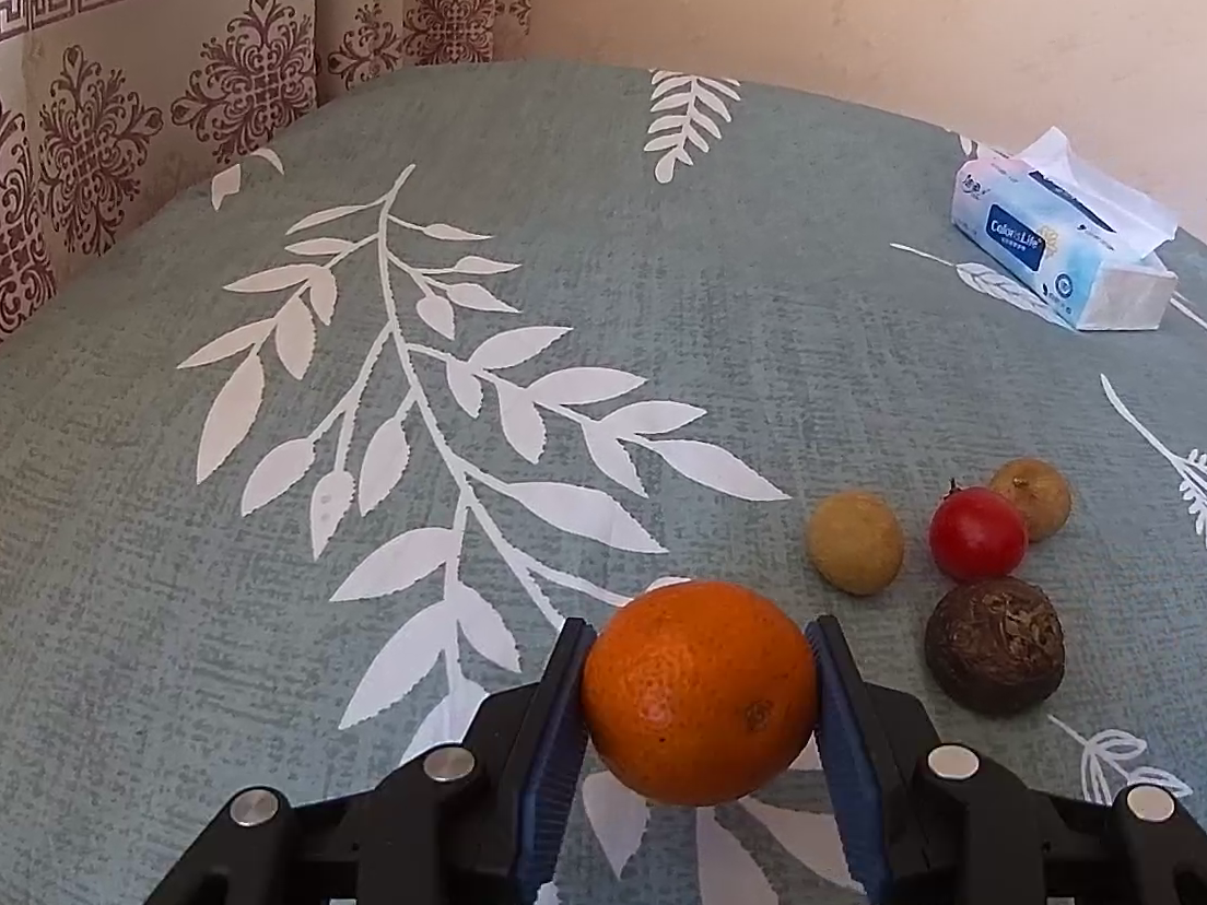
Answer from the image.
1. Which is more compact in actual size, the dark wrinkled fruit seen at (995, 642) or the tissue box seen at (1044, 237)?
the dark wrinkled fruit
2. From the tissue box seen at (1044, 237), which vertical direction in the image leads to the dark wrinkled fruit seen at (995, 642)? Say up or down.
down
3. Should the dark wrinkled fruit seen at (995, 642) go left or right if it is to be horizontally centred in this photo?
left
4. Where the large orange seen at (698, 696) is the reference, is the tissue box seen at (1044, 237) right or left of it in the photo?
right
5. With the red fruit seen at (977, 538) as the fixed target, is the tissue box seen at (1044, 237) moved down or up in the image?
down
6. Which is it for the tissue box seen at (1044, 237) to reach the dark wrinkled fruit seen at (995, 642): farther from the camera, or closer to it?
closer
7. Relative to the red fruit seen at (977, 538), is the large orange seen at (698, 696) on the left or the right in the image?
left
